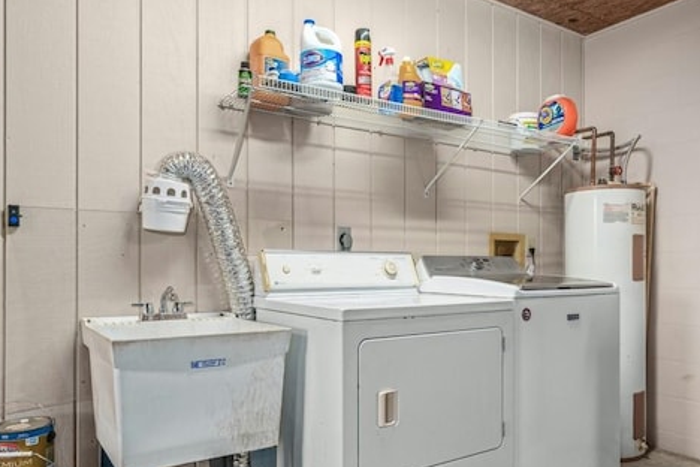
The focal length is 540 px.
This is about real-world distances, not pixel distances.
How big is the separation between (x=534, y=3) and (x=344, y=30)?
125 centimetres

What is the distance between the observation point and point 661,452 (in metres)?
2.80

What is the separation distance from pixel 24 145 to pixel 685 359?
3.19 m

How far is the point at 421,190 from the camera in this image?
2.75m

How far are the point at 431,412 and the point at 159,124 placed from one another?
4.73 feet

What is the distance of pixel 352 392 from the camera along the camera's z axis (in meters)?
1.56

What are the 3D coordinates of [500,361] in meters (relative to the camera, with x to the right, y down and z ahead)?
(0.54, 0.46, 1.85)

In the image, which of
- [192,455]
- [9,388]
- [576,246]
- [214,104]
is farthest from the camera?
[576,246]

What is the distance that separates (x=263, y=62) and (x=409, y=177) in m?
0.94

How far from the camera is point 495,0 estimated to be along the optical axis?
10.1 feet

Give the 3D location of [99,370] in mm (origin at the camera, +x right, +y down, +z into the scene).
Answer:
(-723, 401, 1622)

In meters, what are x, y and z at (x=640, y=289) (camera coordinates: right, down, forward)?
(1.56, 0.30, 2.76)

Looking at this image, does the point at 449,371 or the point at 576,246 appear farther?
the point at 576,246

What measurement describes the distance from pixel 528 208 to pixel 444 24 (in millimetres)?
1140

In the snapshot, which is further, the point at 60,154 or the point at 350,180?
the point at 350,180

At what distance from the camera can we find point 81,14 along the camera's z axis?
2019mm

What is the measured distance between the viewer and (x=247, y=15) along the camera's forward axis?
2320 mm

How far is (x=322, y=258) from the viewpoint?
87.7 inches

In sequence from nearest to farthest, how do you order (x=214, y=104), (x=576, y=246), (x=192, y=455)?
(x=192, y=455) < (x=214, y=104) < (x=576, y=246)

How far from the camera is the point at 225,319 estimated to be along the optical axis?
2.00m

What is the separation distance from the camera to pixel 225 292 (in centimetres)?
220

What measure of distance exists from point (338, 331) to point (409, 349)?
0.25 meters

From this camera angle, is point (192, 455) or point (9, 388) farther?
point (9, 388)
